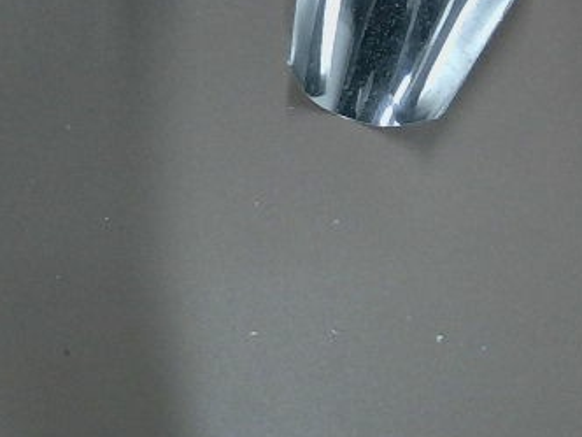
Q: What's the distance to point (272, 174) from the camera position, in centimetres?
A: 35.7
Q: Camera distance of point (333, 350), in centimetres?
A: 36.8
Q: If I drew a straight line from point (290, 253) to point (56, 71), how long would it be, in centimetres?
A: 13.0
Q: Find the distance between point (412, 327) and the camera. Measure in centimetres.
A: 36.8
